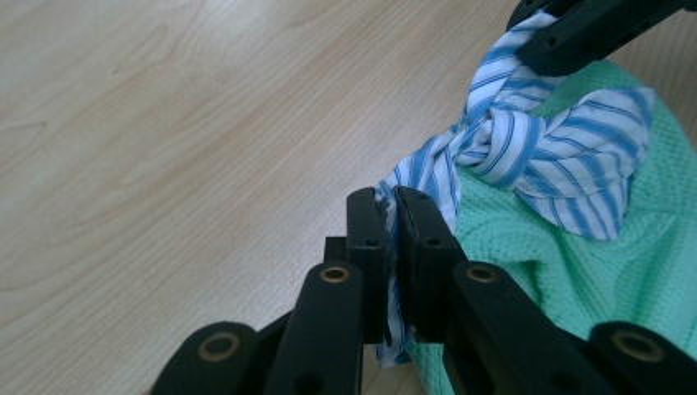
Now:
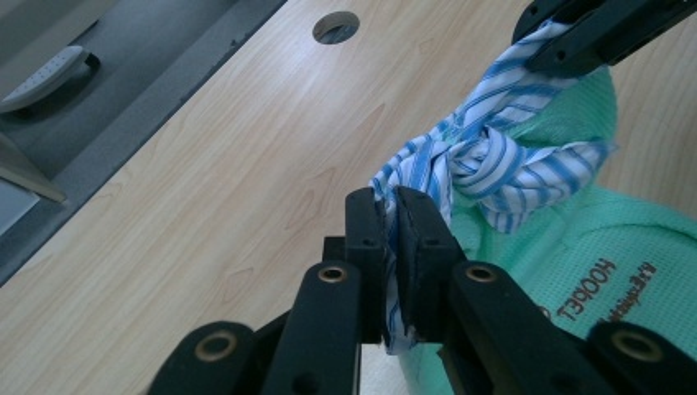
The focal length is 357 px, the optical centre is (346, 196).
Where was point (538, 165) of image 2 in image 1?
moved
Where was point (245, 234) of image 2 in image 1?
[42, 74]
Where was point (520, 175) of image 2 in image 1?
moved
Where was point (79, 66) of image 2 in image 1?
out of view
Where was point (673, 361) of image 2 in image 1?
on the gripper
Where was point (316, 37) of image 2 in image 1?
out of view
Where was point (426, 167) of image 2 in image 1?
moved
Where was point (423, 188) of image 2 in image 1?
moved
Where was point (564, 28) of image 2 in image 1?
moved
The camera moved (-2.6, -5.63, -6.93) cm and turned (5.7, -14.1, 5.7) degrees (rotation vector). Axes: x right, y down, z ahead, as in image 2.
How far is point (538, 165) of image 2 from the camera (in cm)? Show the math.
Same point in image 1: it moved, so can't triangulate
Estimated depth ≈ 10.9 cm
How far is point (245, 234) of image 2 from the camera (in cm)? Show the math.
Same point in image 1: (42, 74)
Lens distortion: small
With the camera's turn undone = (42, 74) rotated by (-5.7, 14.1, -5.7) degrees = (167, 149)
Shift in y = 149 - 234 = -85 px
Pixels from centre = 149 - 196 = -47 px
Depth = (focal length * move down - pixels from centre * move ahead) / shift = (357 * (-5.63) - (-47) * (-6.93)) / (-85) = (-2009.91 - 325.71) / (-85) = -2335.62 / (-85) = 27.5 cm
